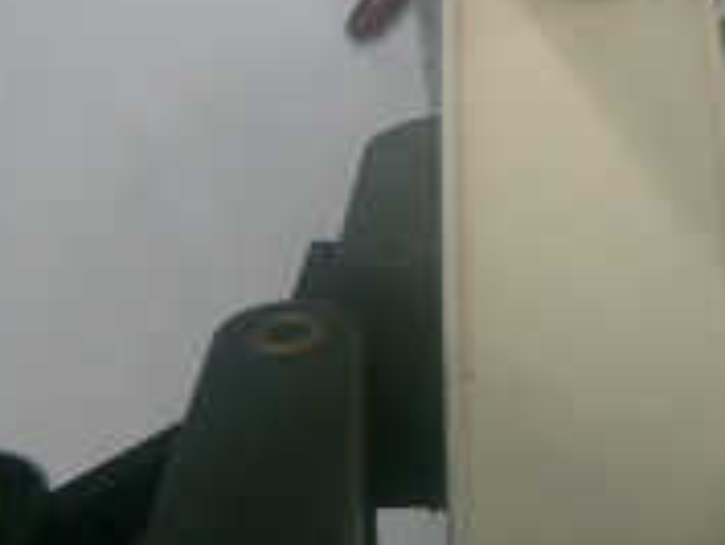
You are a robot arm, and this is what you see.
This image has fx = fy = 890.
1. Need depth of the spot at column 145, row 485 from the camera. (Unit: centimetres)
Estimated at 7.3 cm.
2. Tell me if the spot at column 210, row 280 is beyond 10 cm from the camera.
yes
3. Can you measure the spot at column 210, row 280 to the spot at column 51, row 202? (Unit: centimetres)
5.0 cm or so.
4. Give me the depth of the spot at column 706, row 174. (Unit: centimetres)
Around 7.7 cm.
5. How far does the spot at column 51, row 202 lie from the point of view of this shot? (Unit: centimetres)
It's about 21.6 cm away.
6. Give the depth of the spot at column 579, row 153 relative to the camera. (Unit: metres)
Depth: 0.079 m.
